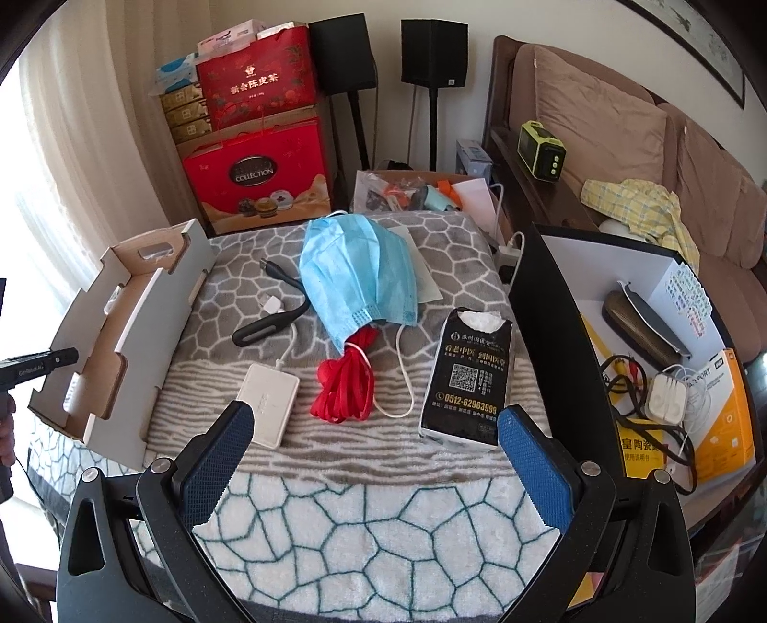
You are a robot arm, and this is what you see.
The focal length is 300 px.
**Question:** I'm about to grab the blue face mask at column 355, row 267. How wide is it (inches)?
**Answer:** 3.7

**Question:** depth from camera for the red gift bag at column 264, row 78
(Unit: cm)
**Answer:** 46.2

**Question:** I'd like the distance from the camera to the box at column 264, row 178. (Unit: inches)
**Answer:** 23.0

